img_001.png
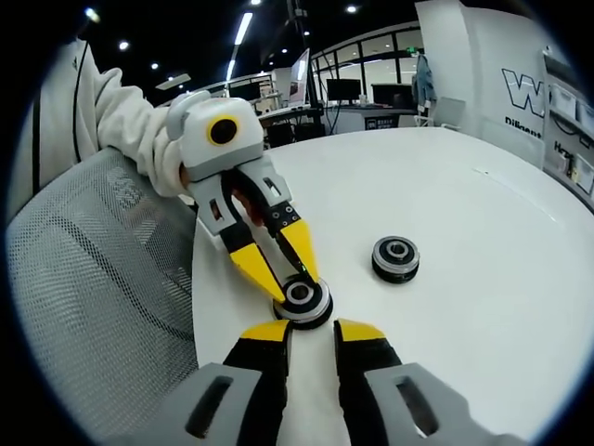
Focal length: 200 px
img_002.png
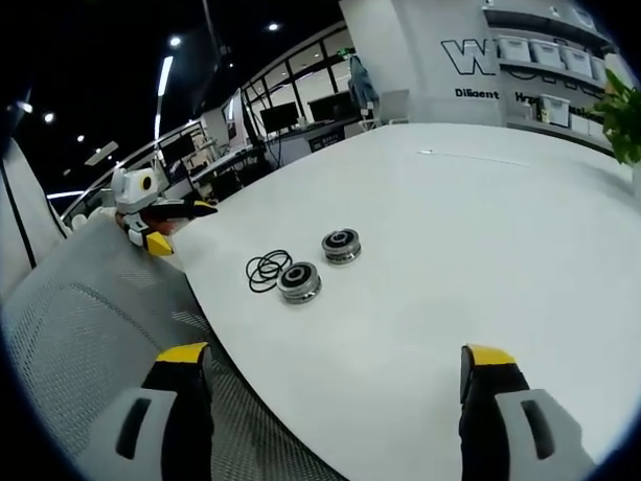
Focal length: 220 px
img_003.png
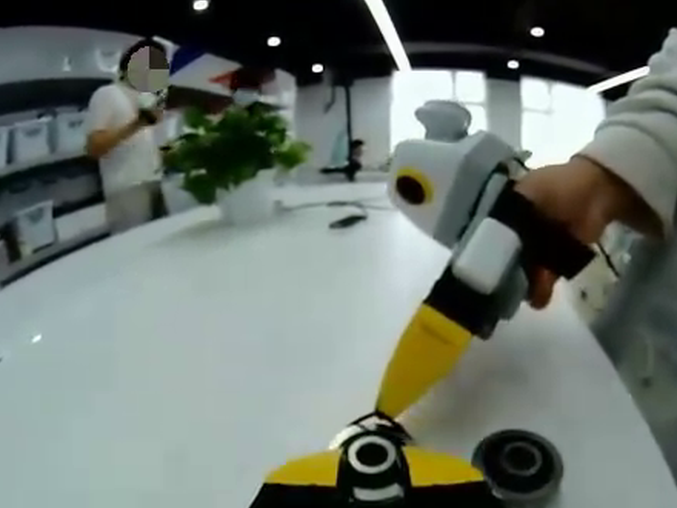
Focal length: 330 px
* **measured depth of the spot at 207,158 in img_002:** 412.0 cm
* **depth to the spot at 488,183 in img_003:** 17.4 cm
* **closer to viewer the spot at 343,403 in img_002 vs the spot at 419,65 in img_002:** the spot at 343,403 in img_002
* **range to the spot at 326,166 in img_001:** 37.6 cm
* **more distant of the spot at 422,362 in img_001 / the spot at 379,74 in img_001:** the spot at 379,74 in img_001
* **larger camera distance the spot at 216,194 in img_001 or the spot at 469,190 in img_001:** the spot at 469,190 in img_001
